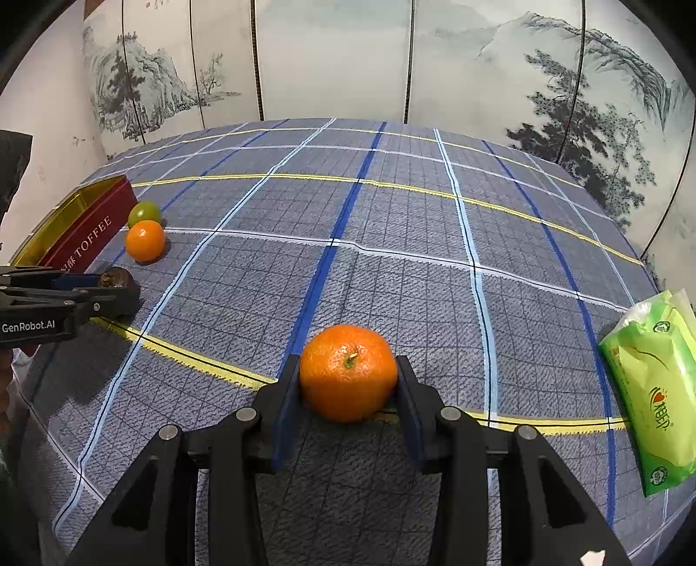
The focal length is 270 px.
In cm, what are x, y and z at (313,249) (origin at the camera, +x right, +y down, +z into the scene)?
(-2.3, -3.3, 18.5)

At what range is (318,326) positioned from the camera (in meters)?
0.144

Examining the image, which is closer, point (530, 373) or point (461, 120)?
point (530, 373)

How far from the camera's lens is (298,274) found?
0.555 feet

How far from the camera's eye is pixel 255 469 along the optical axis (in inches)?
2.47

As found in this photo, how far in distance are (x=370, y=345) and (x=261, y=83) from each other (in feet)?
3.170

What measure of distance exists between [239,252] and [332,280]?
0.250 ft

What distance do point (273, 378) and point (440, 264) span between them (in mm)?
130

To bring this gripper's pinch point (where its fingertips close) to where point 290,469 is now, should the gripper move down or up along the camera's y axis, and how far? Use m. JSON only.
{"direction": "down", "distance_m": 0.037}

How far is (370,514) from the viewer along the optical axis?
0.267 ft

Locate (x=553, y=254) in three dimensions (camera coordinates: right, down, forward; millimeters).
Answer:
(191, -38, 191)

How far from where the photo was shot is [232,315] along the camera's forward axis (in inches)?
5.83

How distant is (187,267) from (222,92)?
1.063 meters

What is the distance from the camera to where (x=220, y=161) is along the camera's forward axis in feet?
1.060

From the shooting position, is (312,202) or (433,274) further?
(312,202)

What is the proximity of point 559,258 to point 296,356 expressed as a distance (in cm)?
24.0

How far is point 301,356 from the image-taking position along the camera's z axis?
10.8 centimetres

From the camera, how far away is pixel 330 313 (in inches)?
5.90

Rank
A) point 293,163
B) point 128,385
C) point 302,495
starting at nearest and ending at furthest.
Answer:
1. point 302,495
2. point 128,385
3. point 293,163

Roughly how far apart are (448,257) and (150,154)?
67.1 cm

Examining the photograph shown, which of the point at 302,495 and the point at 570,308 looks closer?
the point at 302,495

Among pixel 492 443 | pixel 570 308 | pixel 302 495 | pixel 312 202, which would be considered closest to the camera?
pixel 492 443

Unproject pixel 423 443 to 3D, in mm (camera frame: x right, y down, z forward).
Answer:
(22, 43, 67)

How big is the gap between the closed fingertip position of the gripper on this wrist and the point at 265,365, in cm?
4.2

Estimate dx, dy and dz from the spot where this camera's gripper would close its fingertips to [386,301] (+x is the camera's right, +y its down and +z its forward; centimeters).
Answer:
(2.2, -3.3, 2.6)

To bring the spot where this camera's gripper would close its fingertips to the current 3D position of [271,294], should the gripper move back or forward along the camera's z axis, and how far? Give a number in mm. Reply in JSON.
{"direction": "forward", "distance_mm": 29}

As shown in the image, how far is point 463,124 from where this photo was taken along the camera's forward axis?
617 mm
